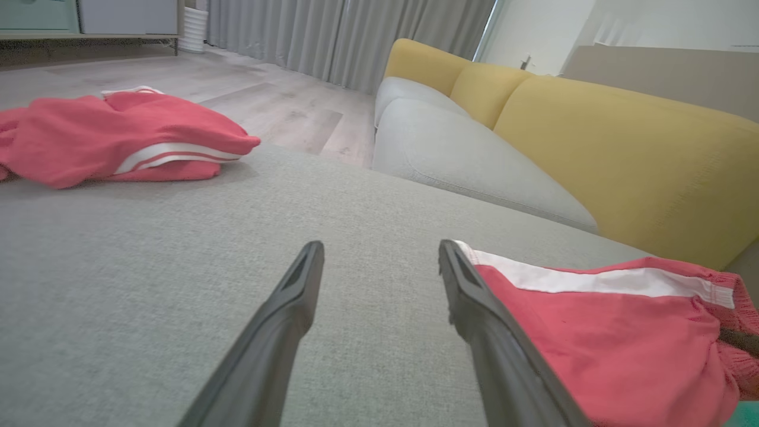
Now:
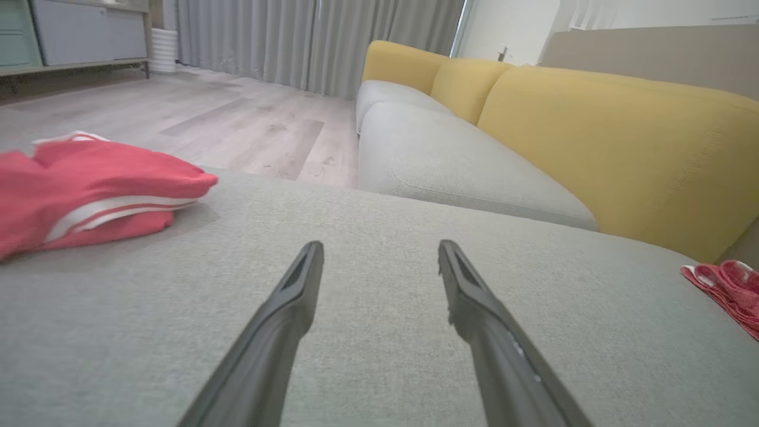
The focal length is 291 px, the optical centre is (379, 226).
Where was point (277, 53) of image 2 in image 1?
[302, 42]
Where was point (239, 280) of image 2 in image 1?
[277, 223]
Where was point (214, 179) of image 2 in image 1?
[258, 141]
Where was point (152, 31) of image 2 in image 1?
[184, 9]
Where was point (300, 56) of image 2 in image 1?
[325, 47]
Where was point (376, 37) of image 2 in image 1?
[401, 35]
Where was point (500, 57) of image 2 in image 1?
[523, 65]
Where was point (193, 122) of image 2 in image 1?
[217, 101]
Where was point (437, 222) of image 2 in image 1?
[448, 203]
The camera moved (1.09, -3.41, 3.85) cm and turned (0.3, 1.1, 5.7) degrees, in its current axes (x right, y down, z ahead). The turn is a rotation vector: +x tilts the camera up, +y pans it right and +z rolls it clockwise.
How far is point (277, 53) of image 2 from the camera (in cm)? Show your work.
Match in image 1: (302, 42)
Lens distortion: small
Without the rotation = (302, 42) rotated by (-0.3, -1.1, -5.7) degrees = (278, 52)
Disparity in x = 278 - 277 = 1 px, too small to triangulate
Depth ≈ 321.7 cm
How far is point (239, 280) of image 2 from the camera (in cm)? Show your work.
Match in image 1: (277, 223)
Lens distortion: small
Without the rotation = (277, 223) rotated by (-0.3, -1.1, -5.7) degrees = (271, 235)
Disparity in y = 235 - 280 = -45 px
Pixels from centre = 235 - 226 = 9 px
Depth = (focal length × move down - pixels from centre × move ahead) / disparity = (291 × (-3.41) - 9 × 3.85) / (-45) = (-992.31 - 34.65) / (-45) = -1026.96 / (-45) = 22.8 cm
